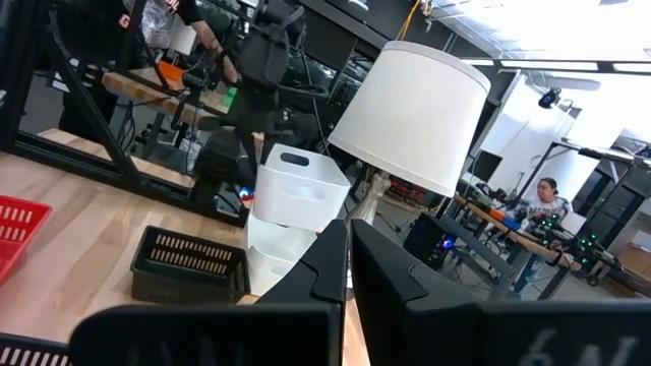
[request] Can you tell how far the white basket @ (301,183) is from the camera in inches?
[reply] It's about 17.8 inches away.
[request] In the photo, does the white basket @ (301,183) appear to the left of the hand?
[reply] Yes.
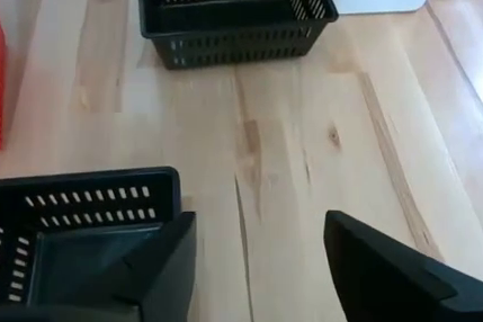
[request] Can you tell how far the black basket @ (26,209) is from the camera in inches?
[reply] It's about 8.4 inches away.
[request] In the photo, does the black basket @ (26,209) appear to the left of the hand?
[reply] Yes.
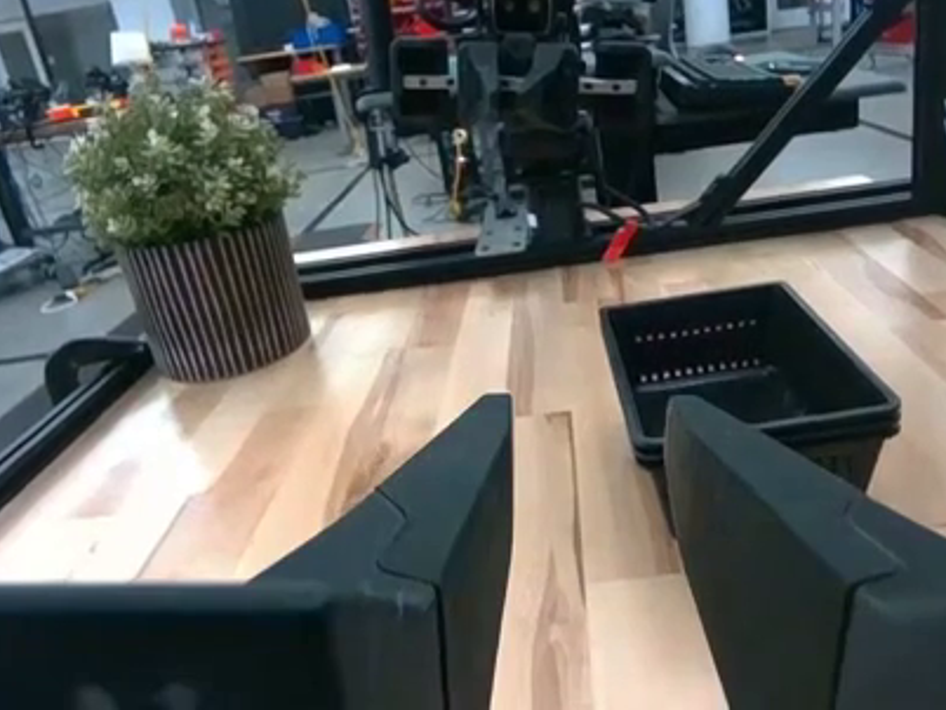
[request] Can you tell how far the black basket @ (733,346) is from the camera in inches?
[reply] It's about 17.7 inches away.
[request] In the photo, does the black basket @ (733,346) appear to the left of the hand?
[reply] No.
